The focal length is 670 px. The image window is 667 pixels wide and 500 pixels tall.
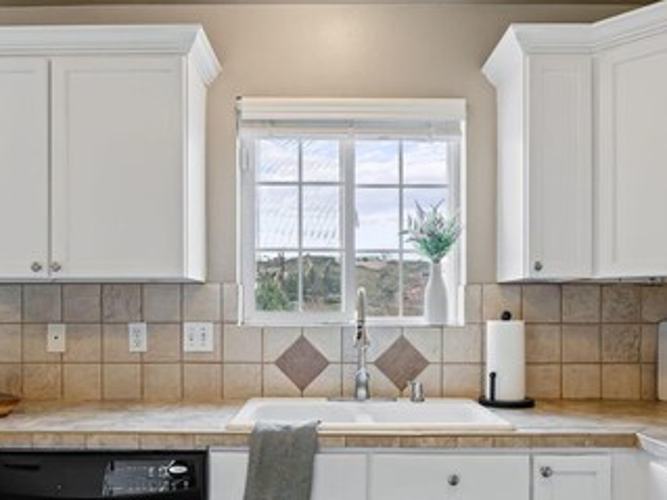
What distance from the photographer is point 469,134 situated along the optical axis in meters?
2.59

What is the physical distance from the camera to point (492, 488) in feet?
5.90

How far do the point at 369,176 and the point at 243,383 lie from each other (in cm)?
94

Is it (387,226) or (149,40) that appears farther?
(387,226)

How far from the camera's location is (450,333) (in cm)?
251

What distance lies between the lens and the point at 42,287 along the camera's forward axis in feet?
8.17

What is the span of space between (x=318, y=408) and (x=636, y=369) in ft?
3.96

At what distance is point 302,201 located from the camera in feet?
8.68

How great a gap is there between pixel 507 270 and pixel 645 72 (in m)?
0.76

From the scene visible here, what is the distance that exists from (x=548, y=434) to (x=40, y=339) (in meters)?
1.83

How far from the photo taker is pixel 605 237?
219 centimetres

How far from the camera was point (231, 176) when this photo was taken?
257cm

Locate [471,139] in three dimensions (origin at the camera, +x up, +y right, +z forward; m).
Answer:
(0.41, 0.52, 2.58)

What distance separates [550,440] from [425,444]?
35 cm

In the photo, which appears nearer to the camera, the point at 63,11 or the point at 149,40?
the point at 149,40

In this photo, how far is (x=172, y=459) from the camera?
1.79 meters

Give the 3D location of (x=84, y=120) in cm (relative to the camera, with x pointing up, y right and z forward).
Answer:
(41, -80, 219)

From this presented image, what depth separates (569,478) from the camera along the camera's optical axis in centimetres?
181

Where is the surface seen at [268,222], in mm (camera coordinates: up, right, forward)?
(100, -255, 2642)

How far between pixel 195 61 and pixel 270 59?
1.25 ft
